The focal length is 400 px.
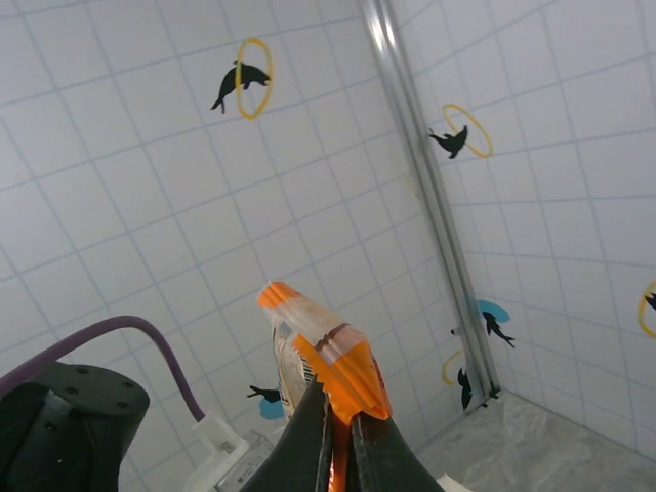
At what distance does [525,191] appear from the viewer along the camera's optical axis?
1.835 feet

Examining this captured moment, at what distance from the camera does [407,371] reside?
73.5 cm

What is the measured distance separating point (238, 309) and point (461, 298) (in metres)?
0.410

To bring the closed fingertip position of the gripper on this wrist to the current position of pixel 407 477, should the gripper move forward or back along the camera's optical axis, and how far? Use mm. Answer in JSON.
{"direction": "back", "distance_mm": 41}

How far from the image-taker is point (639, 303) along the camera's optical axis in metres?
0.484

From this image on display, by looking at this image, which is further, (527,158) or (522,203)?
(522,203)

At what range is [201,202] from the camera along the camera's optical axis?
0.559 metres

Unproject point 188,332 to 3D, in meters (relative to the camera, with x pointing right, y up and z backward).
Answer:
(-0.203, -0.121, -0.564)

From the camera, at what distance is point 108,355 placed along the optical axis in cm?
52.3

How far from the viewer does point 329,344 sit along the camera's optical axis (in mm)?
88

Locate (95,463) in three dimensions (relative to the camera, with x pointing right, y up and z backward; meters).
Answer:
(-0.125, -0.115, -0.209)

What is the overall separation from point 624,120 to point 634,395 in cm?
37.1

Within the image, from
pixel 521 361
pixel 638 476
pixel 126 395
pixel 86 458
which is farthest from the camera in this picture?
pixel 521 361

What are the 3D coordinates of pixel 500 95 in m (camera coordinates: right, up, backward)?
(0.225, 0.201, -0.532)

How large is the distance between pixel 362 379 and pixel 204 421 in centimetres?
24.3

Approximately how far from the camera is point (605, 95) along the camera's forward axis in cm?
42.4

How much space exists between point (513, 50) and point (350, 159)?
0.272 m

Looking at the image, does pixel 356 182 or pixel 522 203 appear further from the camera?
pixel 356 182

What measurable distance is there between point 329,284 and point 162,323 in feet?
0.839

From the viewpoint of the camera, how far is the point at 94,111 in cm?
49.7

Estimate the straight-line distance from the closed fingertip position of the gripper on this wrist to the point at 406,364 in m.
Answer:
0.677

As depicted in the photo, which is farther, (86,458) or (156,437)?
(156,437)

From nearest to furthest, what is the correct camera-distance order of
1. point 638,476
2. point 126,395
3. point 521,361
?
point 126,395
point 638,476
point 521,361

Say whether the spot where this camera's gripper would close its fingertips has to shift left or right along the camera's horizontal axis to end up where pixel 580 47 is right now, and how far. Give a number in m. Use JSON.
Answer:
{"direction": "right", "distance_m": 0.264}

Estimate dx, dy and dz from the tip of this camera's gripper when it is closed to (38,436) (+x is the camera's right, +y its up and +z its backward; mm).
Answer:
(-152, -62, -108)

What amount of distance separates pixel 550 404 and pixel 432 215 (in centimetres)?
38.8

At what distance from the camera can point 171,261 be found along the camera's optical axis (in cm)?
54.8
